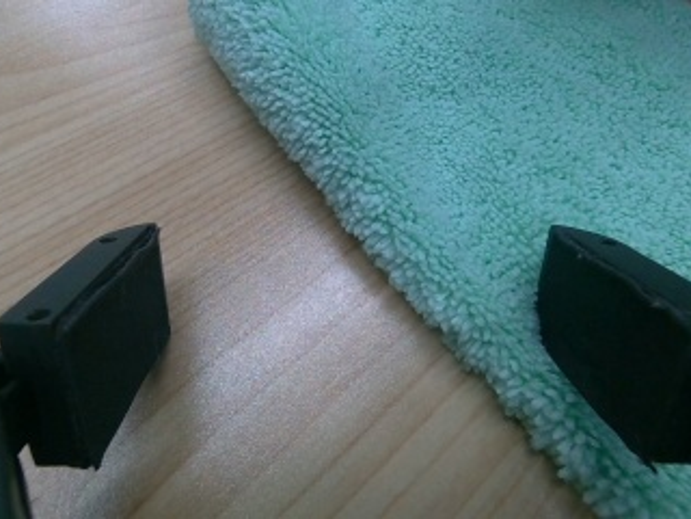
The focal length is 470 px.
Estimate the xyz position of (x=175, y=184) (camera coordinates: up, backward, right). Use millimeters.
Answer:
(18, -114, -42)

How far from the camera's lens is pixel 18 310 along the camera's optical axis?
59 mm

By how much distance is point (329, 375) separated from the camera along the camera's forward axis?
0.320 feet

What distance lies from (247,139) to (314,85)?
0.028 metres

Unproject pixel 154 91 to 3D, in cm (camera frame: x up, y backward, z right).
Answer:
(4.6, -12.7, -5.3)

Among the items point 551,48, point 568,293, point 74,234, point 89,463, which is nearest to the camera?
point 89,463

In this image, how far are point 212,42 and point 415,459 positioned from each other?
10.9cm

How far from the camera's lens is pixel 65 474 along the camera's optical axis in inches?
3.36

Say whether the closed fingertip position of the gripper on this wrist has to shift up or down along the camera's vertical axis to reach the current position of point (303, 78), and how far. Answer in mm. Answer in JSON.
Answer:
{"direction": "up", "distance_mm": 41}

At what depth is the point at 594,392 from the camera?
0.077m

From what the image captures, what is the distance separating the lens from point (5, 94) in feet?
0.402

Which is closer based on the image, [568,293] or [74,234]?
[568,293]

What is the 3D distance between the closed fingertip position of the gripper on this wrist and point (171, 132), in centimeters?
6.2

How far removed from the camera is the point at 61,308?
59 mm

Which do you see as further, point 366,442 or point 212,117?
point 212,117

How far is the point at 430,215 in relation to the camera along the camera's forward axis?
0.316 feet

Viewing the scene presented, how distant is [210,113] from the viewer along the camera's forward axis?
12.5 centimetres

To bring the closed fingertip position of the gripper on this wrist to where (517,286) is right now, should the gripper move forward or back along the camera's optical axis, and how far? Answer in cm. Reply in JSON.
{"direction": "back", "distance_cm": 1.9}

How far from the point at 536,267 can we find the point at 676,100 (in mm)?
66

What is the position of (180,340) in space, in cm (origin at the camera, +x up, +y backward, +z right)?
(-1.7, -9.8, -3.5)

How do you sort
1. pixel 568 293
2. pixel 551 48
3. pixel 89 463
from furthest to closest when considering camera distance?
pixel 551 48 → pixel 568 293 → pixel 89 463

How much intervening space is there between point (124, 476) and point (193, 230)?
2.11 inches

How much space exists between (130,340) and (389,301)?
0.054 m

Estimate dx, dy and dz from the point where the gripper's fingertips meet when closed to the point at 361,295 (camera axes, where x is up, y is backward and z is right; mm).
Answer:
(-6, 6, -1)

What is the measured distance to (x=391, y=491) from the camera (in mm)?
89

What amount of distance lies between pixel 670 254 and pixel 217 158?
104 millimetres

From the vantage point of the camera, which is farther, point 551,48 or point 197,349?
point 551,48
